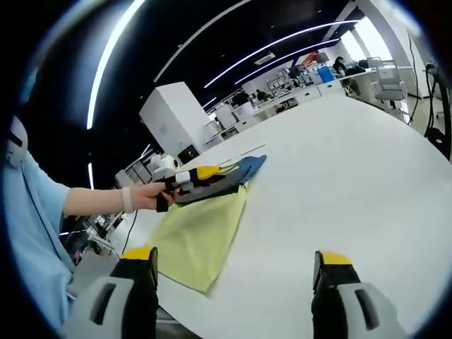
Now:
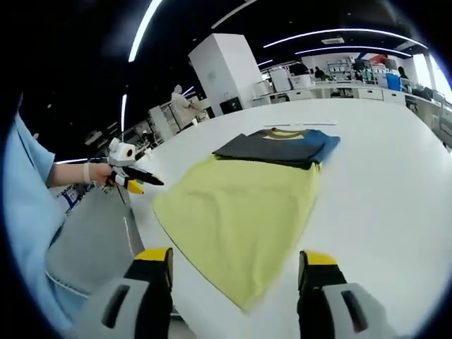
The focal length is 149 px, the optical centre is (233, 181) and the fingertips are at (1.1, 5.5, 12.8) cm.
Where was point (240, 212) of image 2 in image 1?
[197, 238]
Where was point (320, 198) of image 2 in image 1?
[246, 212]
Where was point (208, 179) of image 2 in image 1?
[175, 223]
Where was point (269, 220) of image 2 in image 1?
[214, 237]
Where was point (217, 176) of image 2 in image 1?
[181, 219]
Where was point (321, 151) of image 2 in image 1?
[248, 173]
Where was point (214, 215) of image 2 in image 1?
[182, 246]
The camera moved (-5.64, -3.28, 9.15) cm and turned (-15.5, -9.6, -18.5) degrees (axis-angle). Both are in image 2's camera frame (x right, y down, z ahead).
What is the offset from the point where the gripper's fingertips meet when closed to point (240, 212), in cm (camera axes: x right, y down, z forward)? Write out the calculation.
Same point in image 1: (197, 238)
Lens distortion: too large to triangulate
Depth ≈ 21.7 cm
Right of the camera = (x - centre x) * depth / focal length = (240 - 233) * 21.7 / 149 = 1.0 cm
Down from the camera = (y - centre y) * depth / focal length = (212 - 181) * 21.7 / 149 = 4.5 cm
From the fingertips = (right, down, depth) - fingertips = (1.0, 4.5, 21.7) - (1.1, 5.5, 12.8) = (-0.1, -1.0, 8.9) cm
Between the fingers? no
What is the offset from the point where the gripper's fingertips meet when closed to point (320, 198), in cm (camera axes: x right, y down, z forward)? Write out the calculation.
Same point in image 1: (246, 212)
Lens distortion: too large to triangulate
Depth ≈ 18.0 cm
Right of the camera ≈ 11.9 cm
Down from the camera ≈ 2.3 cm
From the fingertips = (right, down, depth) - fingertips = (11.9, 2.3, 18.0) - (1.1, 5.5, 12.8) = (10.8, -3.2, 5.2) cm
Between the fingers? no
